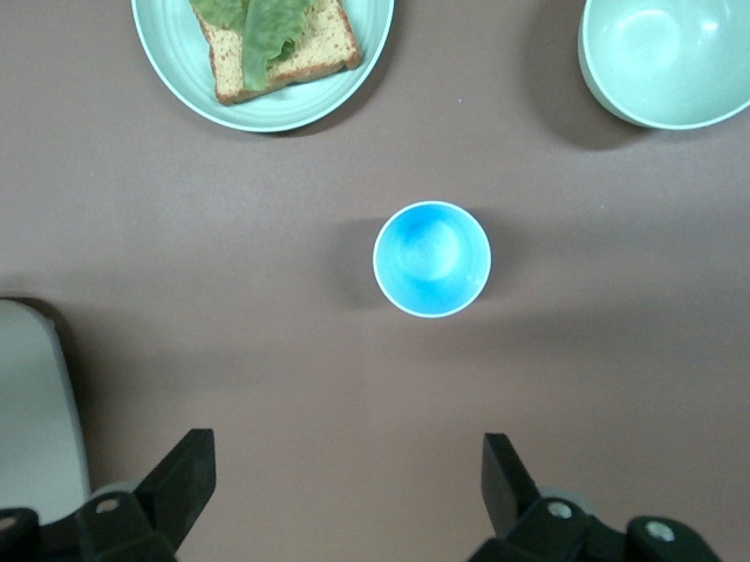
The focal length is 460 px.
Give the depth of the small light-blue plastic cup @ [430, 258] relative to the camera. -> 37.9 cm
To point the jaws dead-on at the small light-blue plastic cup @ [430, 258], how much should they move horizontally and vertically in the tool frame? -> 5.3 cm to the right, then 6.6 cm up
